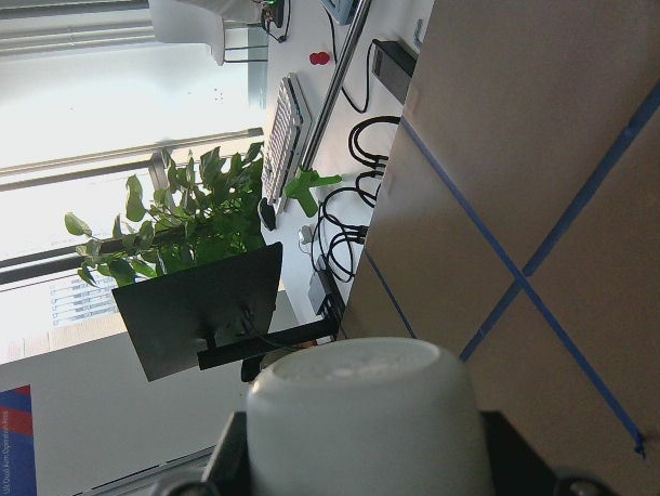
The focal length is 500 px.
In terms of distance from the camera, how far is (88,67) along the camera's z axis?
10.565 ft

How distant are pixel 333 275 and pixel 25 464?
6.220 ft

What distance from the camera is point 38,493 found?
2095 mm

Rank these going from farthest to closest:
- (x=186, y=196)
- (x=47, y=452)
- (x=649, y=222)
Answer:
(x=186, y=196), (x=47, y=452), (x=649, y=222)

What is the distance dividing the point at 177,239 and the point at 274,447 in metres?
2.980

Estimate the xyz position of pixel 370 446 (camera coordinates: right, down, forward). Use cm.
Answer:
(0.8, 4.1, 10.4)

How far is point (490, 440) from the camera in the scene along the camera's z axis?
0.137 m

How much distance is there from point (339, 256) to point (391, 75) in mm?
434

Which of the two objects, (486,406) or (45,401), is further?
(45,401)

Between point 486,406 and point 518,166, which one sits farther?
point 486,406

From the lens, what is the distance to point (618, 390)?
384mm

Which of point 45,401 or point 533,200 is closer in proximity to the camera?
point 533,200

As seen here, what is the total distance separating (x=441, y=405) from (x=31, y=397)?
8.982 feet

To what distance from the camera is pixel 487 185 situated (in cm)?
47.1

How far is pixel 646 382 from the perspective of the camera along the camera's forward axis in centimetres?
35.9

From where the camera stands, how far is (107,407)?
92.84 inches

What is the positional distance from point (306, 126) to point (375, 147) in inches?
13.08

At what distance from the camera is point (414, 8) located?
24.99 inches

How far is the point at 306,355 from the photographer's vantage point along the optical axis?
0.136 metres

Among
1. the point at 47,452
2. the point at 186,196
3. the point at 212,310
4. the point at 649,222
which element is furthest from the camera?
the point at 186,196

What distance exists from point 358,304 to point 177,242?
232.3 cm

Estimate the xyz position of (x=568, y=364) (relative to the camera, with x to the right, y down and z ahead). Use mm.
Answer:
(203, 99, 427)

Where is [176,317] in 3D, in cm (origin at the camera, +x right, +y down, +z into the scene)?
(-30.8, 14.0, 101.1)
